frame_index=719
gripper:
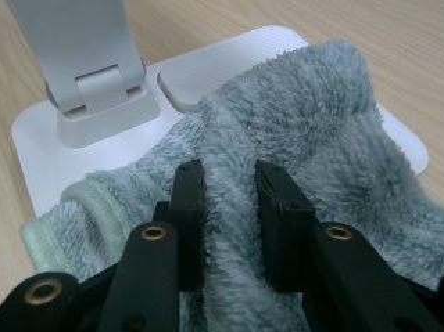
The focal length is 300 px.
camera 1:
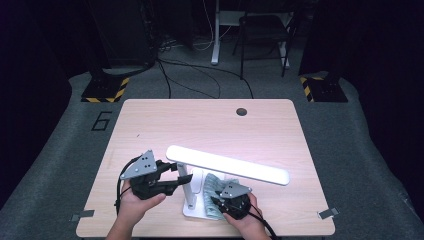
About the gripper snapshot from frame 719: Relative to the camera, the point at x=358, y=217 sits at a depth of 4.6 inches.
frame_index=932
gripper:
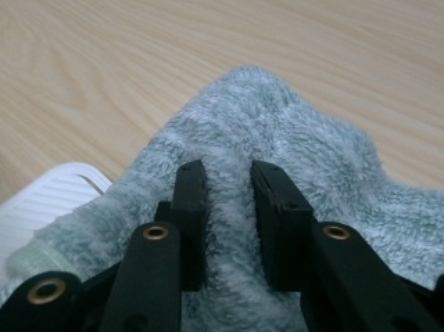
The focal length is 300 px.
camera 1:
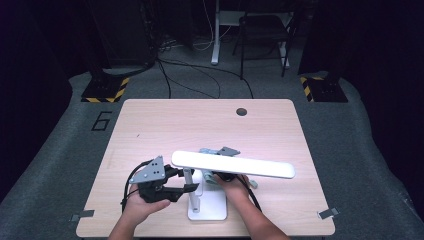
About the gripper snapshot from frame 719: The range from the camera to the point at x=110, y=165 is 5.8 inches.
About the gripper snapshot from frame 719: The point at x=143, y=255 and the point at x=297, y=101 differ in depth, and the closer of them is the point at x=143, y=255.
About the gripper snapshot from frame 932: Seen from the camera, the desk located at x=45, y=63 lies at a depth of 7.8 inches.
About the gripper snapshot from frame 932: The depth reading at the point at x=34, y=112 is 6.7 inches.
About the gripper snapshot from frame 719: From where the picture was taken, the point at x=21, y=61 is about 7.4 inches away.
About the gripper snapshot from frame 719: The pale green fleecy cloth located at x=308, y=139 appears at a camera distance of 5.1 inches.
